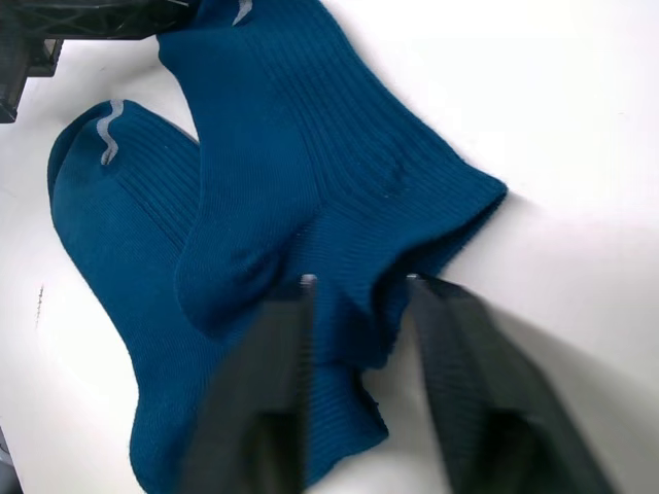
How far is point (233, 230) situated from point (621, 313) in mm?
111

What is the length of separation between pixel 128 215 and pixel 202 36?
87 millimetres

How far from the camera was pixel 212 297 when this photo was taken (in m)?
0.13

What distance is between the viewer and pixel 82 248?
0.577 feet

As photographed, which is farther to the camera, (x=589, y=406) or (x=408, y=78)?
(x=408, y=78)

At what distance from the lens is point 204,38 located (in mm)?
179

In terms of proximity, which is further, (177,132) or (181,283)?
(177,132)

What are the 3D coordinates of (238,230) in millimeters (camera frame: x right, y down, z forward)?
(-30, -5, 133)

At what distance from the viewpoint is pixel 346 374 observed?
104mm

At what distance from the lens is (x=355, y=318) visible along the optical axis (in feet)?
0.35

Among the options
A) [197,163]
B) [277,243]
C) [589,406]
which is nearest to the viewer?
[589,406]

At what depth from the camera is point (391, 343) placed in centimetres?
10.5

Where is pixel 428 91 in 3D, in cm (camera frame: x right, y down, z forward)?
(3.4, -5.3, 13.5)

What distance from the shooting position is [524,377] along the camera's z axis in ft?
0.21

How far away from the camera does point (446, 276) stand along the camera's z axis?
4.22 inches

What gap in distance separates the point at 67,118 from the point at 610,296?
0.903 ft

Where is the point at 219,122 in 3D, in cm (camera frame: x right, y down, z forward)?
(-4.3, -4.9, 15.9)

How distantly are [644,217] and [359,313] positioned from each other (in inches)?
2.99

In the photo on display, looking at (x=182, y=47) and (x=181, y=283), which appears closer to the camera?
(x=181, y=283)

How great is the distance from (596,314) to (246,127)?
127 mm

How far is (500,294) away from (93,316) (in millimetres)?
162

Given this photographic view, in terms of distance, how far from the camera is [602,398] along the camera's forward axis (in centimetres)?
9.3

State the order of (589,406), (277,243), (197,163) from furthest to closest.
(197,163)
(277,243)
(589,406)
